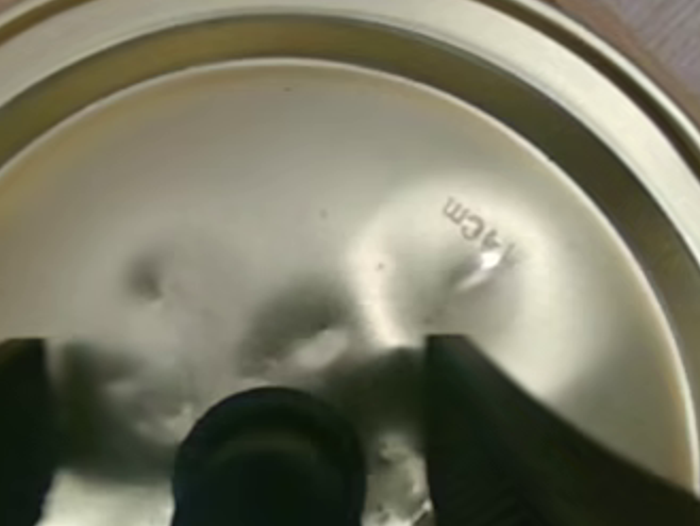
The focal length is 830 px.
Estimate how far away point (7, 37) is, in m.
0.130
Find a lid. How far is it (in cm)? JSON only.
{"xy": [332, 190], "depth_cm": 13.3}
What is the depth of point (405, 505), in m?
0.123
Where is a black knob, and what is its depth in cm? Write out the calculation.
Position in the image: (269, 518)
Endpoints: (174, 509), (363, 516)
Size in the image = √((363 − 174)² + (516 − 509)²) = 189 px
Actual size ≈ 2.4 cm
Distance from the camera = focal length × actual size ÷ size in the image = 830 × 2.4 ÷ 189 = 10.5 cm
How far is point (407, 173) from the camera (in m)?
0.134
